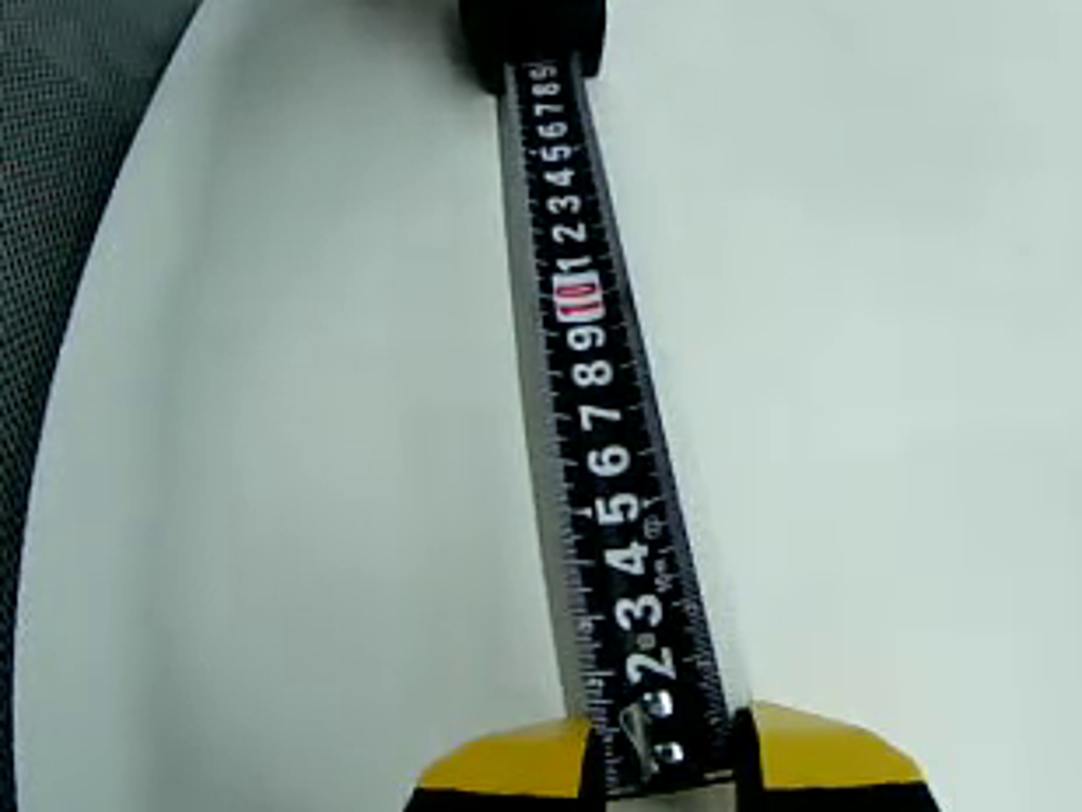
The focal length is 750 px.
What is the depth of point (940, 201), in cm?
19.1
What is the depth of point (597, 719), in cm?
11.7
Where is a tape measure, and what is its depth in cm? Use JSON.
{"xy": [614, 540], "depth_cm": 13.6}
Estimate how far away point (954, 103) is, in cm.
21.4
